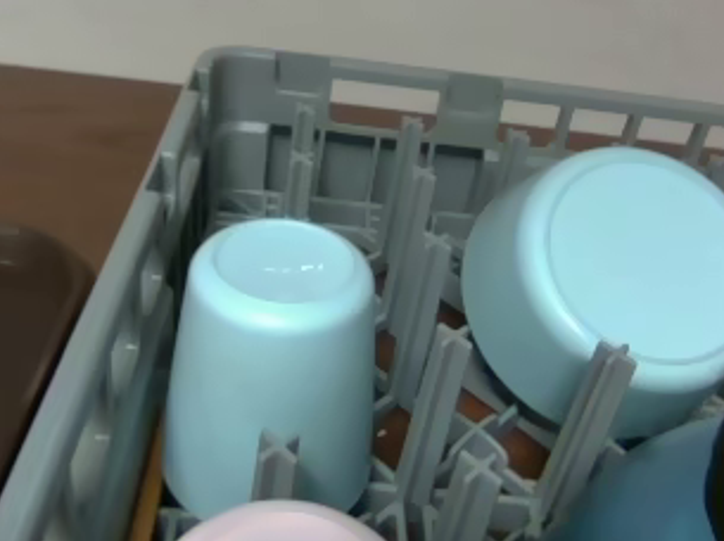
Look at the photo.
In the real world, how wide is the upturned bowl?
112 millimeters.
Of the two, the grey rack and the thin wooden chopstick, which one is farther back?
The thin wooden chopstick.
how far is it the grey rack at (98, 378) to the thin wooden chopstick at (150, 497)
71 millimeters.
